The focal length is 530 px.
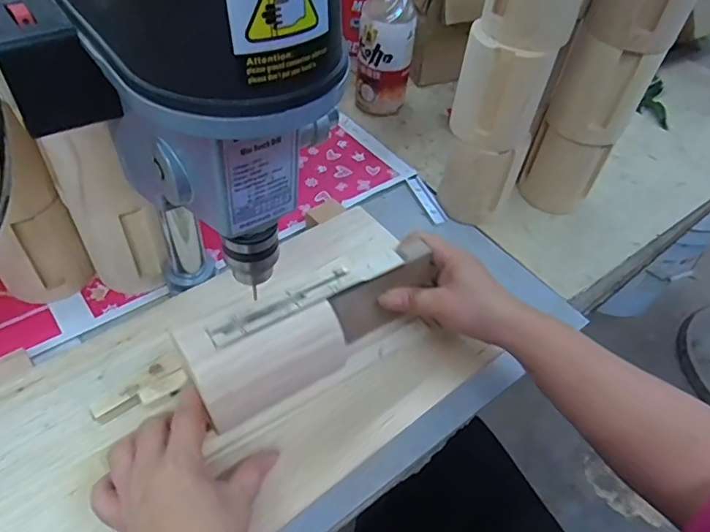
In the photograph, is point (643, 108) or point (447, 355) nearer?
point (447, 355)

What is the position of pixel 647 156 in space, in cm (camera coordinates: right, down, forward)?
(38.5, -14.5, 69.1)

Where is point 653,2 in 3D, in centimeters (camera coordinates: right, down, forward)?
(24.4, -21.5, 42.9)

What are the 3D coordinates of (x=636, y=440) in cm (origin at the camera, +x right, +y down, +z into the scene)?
(18.5, 11.5, 34.5)

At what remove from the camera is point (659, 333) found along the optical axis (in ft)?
4.54

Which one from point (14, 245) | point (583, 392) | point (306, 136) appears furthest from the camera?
point (14, 245)

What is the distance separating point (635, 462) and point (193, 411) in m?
0.29

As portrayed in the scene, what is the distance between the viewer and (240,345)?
13.18 inches

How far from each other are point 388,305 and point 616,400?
0.17m

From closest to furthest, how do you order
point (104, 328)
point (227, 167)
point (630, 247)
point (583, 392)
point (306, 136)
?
1. point (227, 167)
2. point (306, 136)
3. point (583, 392)
4. point (104, 328)
5. point (630, 247)

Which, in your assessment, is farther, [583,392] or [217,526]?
[583,392]

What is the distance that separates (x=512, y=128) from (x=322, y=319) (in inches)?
11.01

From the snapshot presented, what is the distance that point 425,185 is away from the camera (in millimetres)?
625

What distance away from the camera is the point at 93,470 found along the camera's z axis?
35.5 cm

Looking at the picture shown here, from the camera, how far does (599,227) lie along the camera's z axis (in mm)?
612

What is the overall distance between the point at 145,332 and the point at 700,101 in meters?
0.84

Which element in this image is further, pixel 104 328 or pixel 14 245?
pixel 104 328

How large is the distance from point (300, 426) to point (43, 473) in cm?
17.3

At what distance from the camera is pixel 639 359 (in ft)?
4.61

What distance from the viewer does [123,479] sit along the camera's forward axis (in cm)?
32.3

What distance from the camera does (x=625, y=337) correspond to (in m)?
1.40

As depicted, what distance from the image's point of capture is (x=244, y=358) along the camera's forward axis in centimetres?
33.7

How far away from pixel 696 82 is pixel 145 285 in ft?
2.81
